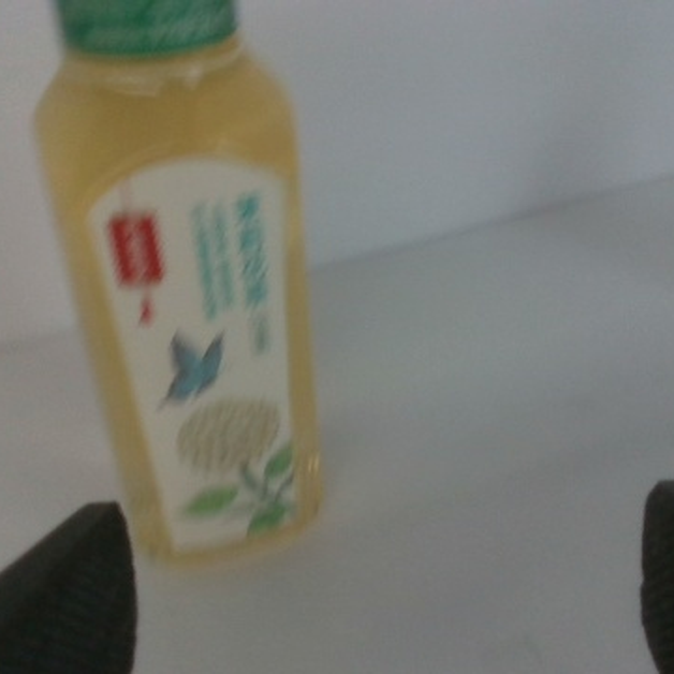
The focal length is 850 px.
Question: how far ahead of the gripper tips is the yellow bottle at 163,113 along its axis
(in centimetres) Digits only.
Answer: 10.1

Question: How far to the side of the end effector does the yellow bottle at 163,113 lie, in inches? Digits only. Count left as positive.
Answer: +2.0

